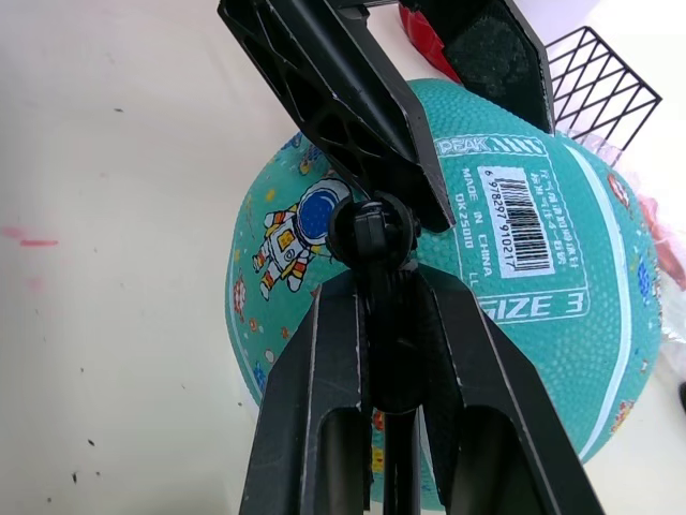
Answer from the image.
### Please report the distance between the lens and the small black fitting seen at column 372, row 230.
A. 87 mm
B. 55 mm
A.

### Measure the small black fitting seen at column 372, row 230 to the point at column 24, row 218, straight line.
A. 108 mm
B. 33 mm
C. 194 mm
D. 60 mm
C.

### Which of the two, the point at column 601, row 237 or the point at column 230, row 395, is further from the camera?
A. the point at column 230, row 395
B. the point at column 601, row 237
A.

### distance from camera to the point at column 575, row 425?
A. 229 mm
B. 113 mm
B.

